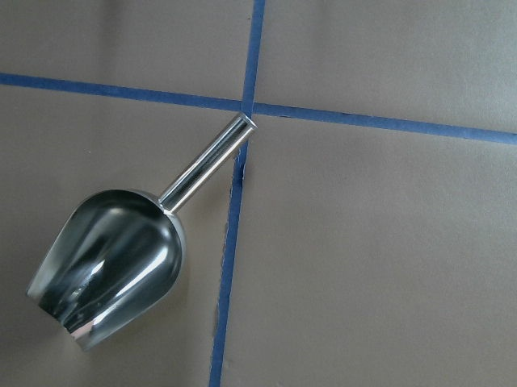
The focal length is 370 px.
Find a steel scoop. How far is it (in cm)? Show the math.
Pixel: (114, 260)
Endpoints: (56, 319), (248, 118)
Size in the image = sqrt((248 - 56)^2 + (319 - 118)^2) = 278 px
True size ≈ 23.2 cm
Depth = focal length * true size / size in the image = 370 * 23.2 / 278 = 30.9 cm
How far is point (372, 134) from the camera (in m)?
0.341
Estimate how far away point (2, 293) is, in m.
0.329
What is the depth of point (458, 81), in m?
0.344
